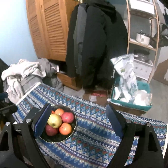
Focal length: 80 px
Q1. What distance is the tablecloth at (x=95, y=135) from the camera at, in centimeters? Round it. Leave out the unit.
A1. 34

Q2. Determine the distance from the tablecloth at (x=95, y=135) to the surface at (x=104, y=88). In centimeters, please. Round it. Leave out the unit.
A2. 65

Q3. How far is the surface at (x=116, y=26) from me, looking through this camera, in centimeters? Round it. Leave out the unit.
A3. 53

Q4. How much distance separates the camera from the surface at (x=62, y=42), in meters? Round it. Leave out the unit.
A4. 0.69

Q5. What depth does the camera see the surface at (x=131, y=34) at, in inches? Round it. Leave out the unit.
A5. 26

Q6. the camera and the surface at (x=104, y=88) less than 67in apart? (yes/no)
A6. Yes.

